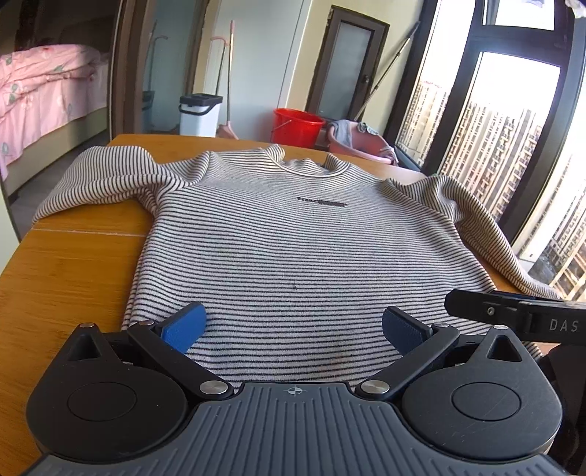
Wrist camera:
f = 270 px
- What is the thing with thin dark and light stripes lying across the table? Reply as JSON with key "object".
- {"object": "long-sleeve top"}
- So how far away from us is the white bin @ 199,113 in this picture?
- Looks like 1269 mm.
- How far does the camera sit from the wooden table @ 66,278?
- Maybe 143 mm.
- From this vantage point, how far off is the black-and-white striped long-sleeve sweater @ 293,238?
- 229 mm from the camera.
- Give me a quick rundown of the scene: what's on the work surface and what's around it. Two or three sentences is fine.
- A striped long-sleeve top is spread out on a wooden table, with black gripper parts in the foreground. Behind it are a white bin, a red bucket and a pinkish basin near the wall. There's a bed with pink bedding on the left and big windows showing tall buildings on the right.
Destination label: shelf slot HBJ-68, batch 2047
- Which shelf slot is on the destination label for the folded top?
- Slot HBJ-68
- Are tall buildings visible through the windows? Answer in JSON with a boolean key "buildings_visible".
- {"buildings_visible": true}
